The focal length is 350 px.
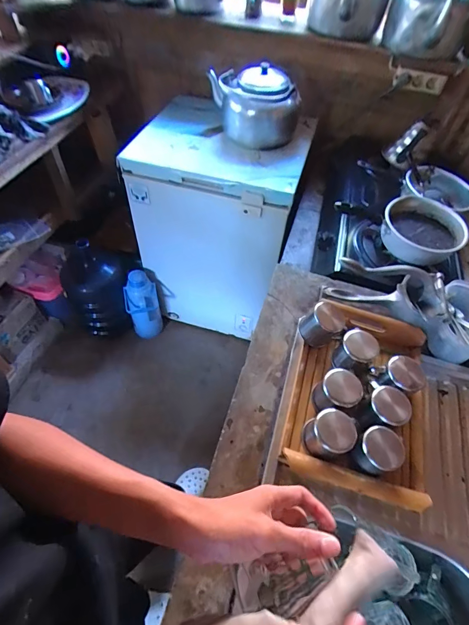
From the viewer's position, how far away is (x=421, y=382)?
23.57 inches

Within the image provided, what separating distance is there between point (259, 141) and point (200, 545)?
1.145 m

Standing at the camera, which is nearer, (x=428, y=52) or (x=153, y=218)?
(x=428, y=52)

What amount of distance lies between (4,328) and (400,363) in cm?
154.8

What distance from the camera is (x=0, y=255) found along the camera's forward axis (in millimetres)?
1283

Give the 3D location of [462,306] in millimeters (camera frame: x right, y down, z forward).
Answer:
(500, -13, 770)

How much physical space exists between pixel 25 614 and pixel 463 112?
1.661m

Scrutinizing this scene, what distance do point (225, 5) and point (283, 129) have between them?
51.0 centimetres

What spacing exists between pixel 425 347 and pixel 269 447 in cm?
39.1

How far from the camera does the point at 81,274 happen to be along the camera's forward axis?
1.520 m

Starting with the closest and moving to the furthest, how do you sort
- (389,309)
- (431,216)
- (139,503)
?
(139,503) < (389,309) < (431,216)

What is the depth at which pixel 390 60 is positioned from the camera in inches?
45.16

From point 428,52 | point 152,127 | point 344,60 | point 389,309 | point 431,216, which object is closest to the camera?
point 389,309

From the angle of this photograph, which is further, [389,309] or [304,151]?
[304,151]

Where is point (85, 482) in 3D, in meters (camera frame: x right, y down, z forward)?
(-0.140, 0.161, 0.332)

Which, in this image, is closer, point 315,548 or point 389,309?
point 315,548

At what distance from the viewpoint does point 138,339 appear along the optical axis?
1.672 metres

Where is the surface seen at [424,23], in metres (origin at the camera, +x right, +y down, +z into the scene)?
(0.537, -0.818, 0.995)

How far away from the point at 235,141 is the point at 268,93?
0.582 ft

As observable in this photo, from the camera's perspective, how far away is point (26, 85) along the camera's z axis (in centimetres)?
122.8

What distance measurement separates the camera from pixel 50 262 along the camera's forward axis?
1.600 metres

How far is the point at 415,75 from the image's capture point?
1.170 m

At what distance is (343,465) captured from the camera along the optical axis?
556 millimetres
